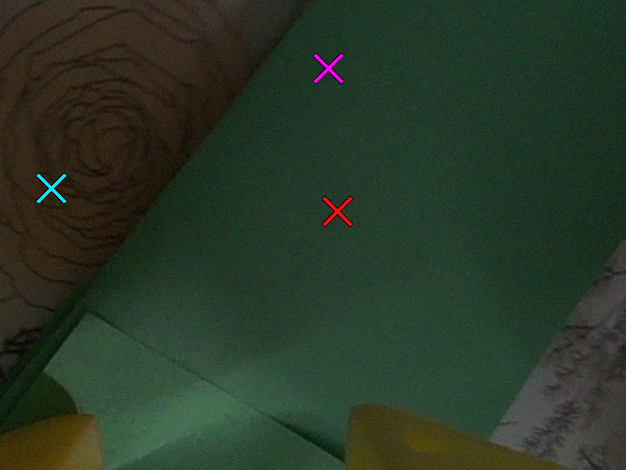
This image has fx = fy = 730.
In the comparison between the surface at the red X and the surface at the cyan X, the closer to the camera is the surface at the cyan X.
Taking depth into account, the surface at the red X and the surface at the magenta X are 2.1 cm apart.
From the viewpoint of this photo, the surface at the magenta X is 10.1 cm away.
